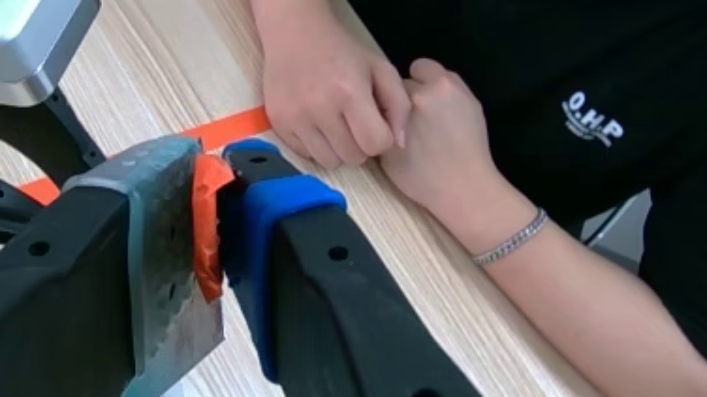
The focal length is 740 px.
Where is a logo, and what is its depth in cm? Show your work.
Pixel: (585, 125)
Edge pixels: (565, 101), (612, 142)
Size in pixels = √((612 - 565)² + (142 - 101)²) = 62 px
Physical size ≈ 4.8 cm
Depth = focal length · physical size / size in pixels = 740 · 4.8 / 62 = 57.3 cm
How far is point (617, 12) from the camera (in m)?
0.542
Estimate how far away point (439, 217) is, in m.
0.566
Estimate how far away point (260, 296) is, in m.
0.108
